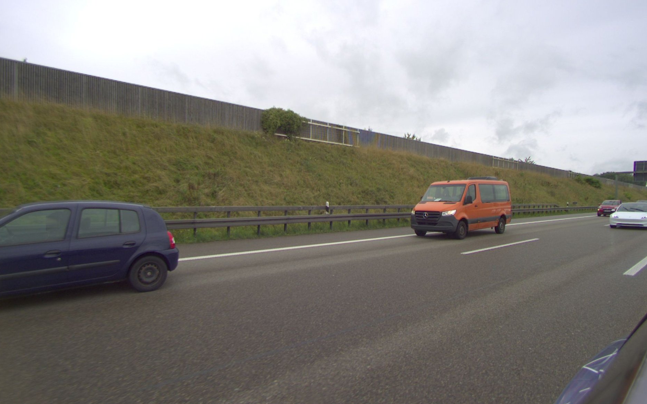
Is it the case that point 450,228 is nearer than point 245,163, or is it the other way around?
point 450,228

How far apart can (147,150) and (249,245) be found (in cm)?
1158

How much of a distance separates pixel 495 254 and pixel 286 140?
20410 mm

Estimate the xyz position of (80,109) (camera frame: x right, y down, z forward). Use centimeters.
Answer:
(-1369, -503, 1908)

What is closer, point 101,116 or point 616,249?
point 616,249

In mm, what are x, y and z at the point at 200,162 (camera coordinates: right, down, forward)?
(-7177, -2223, 19939)

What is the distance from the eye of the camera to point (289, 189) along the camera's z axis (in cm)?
2197

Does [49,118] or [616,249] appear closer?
[616,249]

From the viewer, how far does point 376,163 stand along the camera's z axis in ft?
106

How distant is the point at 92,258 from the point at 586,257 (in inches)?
426

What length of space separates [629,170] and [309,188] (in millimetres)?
85592

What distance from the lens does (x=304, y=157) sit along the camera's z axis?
2677 centimetres

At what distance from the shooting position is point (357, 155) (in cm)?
3138

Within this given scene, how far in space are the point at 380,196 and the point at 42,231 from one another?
22.4 m

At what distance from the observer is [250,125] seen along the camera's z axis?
2715 centimetres

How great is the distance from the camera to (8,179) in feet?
43.8

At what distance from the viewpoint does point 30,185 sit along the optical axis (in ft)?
45.0

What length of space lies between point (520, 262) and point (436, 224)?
5.16 meters

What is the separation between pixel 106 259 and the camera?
16.5ft

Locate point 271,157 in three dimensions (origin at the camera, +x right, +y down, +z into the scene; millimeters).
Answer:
(-3754, -3089, 24487)

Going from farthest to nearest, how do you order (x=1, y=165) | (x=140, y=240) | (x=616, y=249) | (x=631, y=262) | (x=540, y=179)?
(x=540, y=179) > (x=1, y=165) > (x=616, y=249) > (x=631, y=262) > (x=140, y=240)

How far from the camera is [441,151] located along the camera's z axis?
45.4 m

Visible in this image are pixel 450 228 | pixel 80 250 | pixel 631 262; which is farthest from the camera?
pixel 450 228
